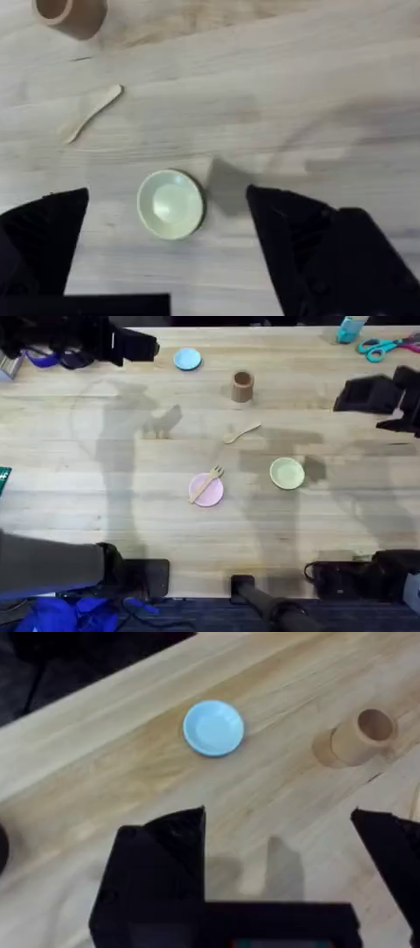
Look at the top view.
Query: will need to grip the pale green dish at (171, 202), how wide is it
Roughly is fine.
Result: Somewhere near 0.08 meters.
Query: Kindly provide the distance between the wooden spoon at (89, 109) and the pale green dish at (171, 202). Roughly is fine.
Result: Best guess: 0.16 meters.
Query: what is distance of the pale green dish at (171, 202) to the camera
Roughly is fine.
Result: I'd estimate 0.40 meters.
